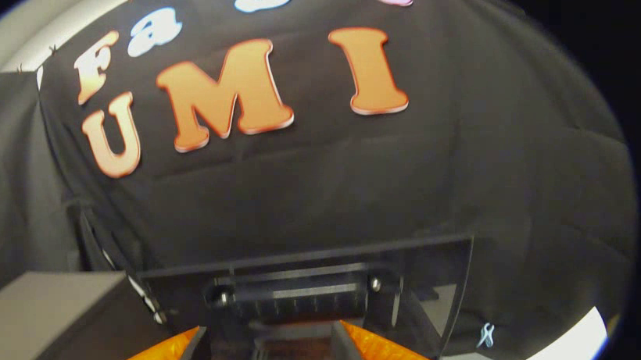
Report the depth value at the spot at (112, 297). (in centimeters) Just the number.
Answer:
18
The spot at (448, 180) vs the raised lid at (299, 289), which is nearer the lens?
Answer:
raised lid at (299, 289)
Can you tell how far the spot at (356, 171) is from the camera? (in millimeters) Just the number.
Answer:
741
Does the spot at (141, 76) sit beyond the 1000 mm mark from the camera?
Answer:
No
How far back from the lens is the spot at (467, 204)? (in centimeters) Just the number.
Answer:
76
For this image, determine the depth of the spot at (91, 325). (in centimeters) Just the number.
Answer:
13
